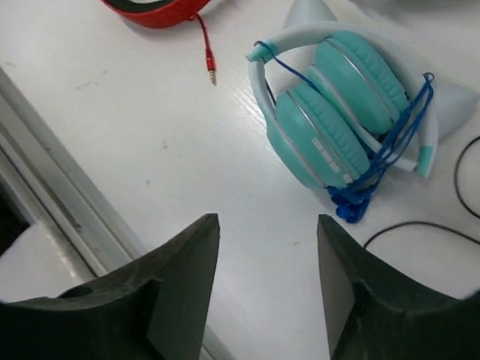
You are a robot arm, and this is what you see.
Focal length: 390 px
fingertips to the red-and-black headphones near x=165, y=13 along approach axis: 0.28 metres.
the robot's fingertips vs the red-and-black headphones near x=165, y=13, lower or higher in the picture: Lower.
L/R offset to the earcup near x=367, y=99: Right: 0.07 metres.
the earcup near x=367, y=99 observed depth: 0.27 metres.
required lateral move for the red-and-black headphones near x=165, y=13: Left.
